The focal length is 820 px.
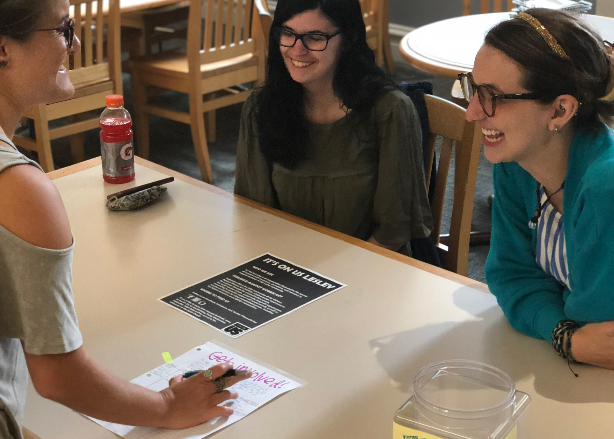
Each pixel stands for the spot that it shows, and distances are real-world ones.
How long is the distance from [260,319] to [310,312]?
0.29 ft

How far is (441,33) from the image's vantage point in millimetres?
3216

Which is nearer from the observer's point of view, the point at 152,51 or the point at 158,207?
the point at 158,207

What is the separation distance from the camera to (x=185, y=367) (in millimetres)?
1285

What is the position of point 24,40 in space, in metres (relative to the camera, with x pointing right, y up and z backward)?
(-0.35, 0.22, -0.99)

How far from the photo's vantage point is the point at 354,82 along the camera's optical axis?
1921 millimetres

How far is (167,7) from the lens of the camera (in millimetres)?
4593

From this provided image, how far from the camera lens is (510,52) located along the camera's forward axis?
1266 mm

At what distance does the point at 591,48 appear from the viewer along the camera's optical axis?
4.10 feet

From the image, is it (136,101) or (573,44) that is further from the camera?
(136,101)

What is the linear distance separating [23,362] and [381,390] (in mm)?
512

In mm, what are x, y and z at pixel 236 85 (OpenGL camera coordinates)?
(-344, 653, -3945)

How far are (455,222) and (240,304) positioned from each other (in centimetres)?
66

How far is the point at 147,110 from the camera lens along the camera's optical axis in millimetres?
3912

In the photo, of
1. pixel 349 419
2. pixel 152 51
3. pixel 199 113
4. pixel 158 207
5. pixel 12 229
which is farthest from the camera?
pixel 152 51

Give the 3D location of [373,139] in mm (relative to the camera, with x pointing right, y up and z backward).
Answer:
(158, 188, -1925)

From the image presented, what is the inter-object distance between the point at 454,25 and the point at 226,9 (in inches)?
124

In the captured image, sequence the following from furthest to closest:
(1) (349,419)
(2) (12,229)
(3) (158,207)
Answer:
(3) (158,207) → (1) (349,419) → (2) (12,229)

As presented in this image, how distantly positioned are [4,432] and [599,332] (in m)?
0.85

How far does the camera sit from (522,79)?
4.14 ft

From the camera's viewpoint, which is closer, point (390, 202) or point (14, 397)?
point (14, 397)

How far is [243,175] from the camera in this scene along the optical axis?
6.53ft

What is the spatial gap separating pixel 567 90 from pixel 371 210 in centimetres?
80
